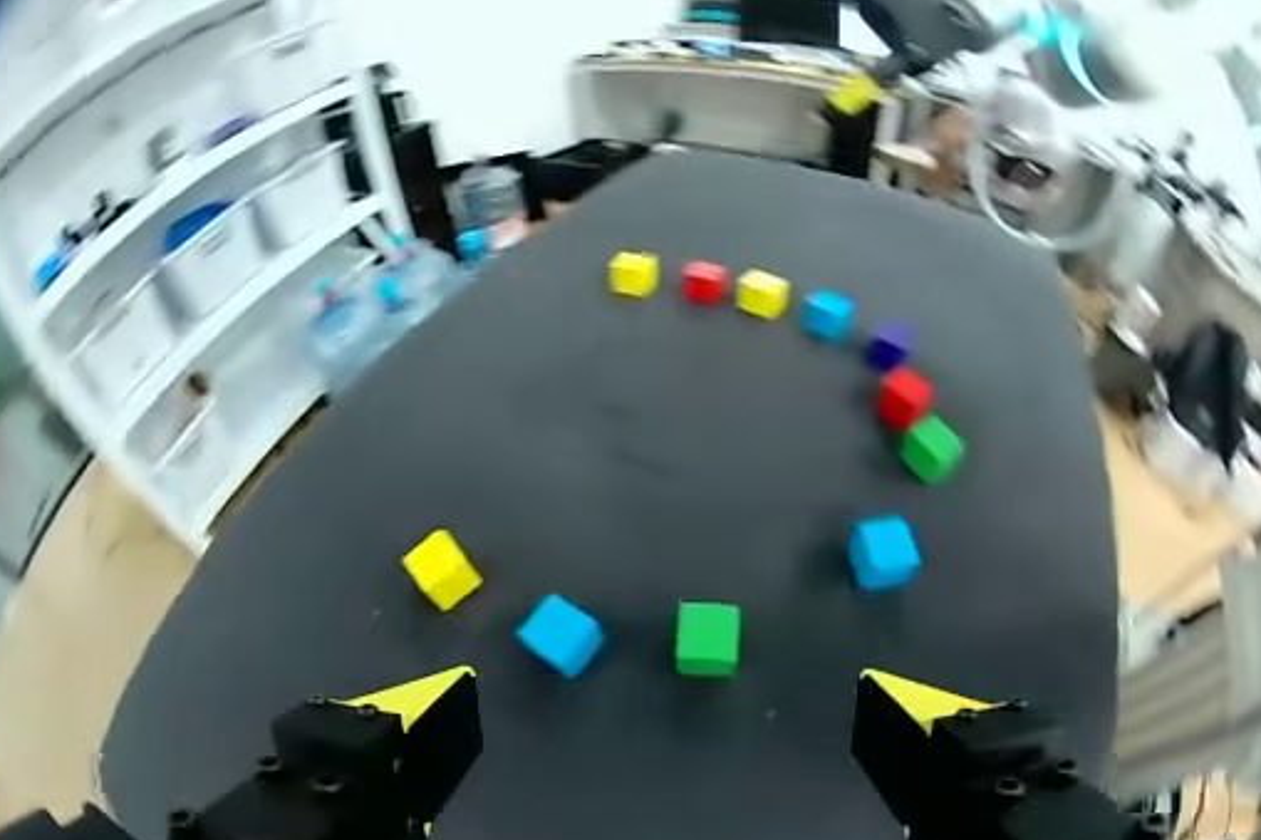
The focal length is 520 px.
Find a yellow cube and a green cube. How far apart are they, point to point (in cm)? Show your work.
Yellow cube: at (439, 568), depth ≈ 28.0 cm
Green cube: at (709, 625), depth ≈ 25.5 cm
Difference in the image plane ≈ 15.4 cm
Depth difference = 28.0 − 25.5 = 2.5 cm
Total distance = √(difference in the image plane² + depth difference²) = √(15.4² + 2.5²) = 15.6 cm
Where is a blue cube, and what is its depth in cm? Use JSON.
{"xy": [561, 635], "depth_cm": 25.6}
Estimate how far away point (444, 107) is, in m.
1.782
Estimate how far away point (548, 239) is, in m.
0.580
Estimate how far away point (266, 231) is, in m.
1.072
